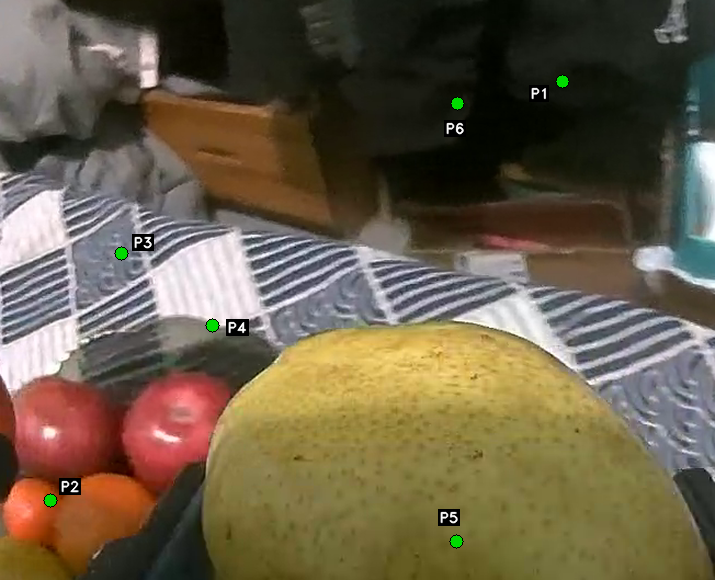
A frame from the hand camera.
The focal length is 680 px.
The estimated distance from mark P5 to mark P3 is 18.2 in.
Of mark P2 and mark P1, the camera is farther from mark P1.
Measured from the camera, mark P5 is 2.9 in away.
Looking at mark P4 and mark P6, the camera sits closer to mark P4.
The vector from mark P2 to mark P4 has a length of 6.1 in.
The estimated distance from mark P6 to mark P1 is 4.0 in.
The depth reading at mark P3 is 19.4 in.
